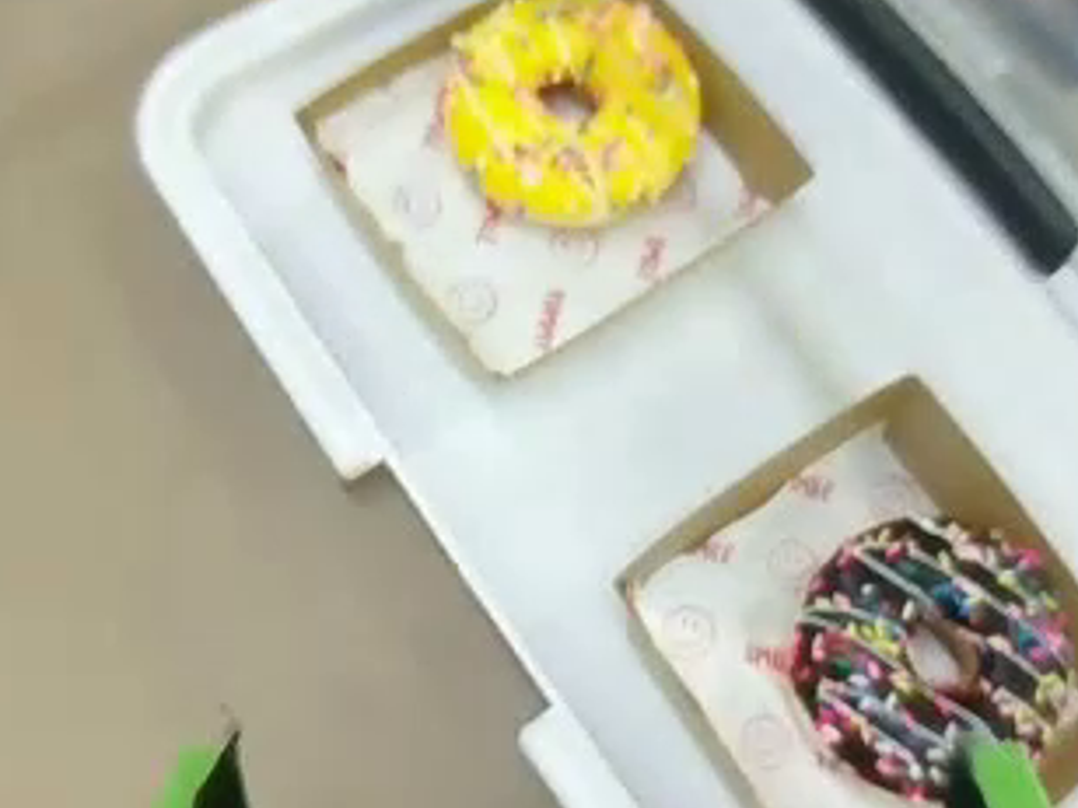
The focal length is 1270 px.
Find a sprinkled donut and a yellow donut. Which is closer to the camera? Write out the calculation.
Sprinkled donut: pixel (908, 578), depth ≈ 39.4 cm
Yellow donut: pixel (589, 47), depth ≈ 45.6 cm
Depths: 39.4 < 45.6
Closer to the camera: sprinkled donut
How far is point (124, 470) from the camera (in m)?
0.431
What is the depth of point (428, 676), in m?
0.416
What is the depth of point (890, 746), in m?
0.377
